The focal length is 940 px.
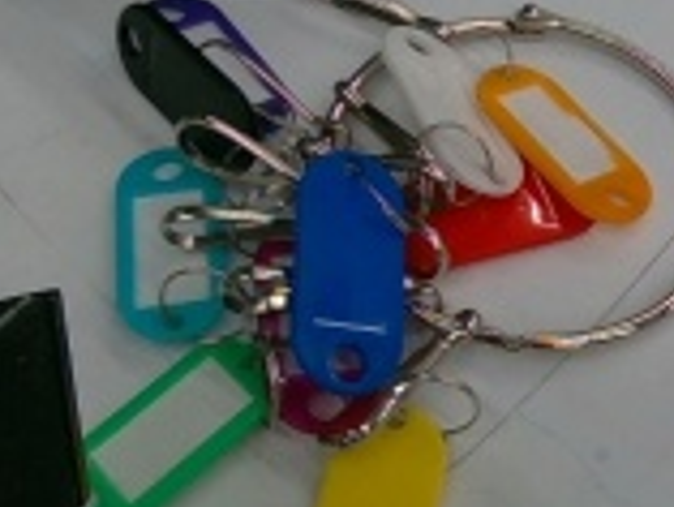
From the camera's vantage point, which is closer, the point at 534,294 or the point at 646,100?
the point at 534,294

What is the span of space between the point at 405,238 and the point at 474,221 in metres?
0.020

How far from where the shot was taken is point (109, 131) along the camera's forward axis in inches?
8.50

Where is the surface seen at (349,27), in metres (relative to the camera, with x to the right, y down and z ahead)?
(0.004, -0.054, 0.226)

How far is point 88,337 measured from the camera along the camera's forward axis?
7.54 inches

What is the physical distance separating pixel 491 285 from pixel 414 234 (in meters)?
0.021

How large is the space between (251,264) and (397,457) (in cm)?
4.5

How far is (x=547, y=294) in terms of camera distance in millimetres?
189

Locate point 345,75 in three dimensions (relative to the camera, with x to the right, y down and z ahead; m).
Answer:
(0.003, -0.041, 0.219)

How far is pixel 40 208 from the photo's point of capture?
20.7 centimetres

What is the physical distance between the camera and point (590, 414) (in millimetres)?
176

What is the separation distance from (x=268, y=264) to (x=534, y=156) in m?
0.062

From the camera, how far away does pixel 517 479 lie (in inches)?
6.74

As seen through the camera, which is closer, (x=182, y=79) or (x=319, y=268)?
(x=319, y=268)

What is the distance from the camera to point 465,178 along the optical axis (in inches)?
7.32

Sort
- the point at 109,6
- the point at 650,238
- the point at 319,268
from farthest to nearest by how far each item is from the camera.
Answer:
the point at 109,6
the point at 650,238
the point at 319,268

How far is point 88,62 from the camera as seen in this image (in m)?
0.226

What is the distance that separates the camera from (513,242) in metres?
0.191

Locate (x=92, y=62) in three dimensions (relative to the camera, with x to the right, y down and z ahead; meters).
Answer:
(-0.057, -0.045, 0.226)

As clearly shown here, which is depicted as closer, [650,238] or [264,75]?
[650,238]

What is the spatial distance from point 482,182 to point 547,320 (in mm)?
31

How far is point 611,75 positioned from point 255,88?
0.082 metres

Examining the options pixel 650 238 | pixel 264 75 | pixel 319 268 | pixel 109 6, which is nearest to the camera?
pixel 319 268
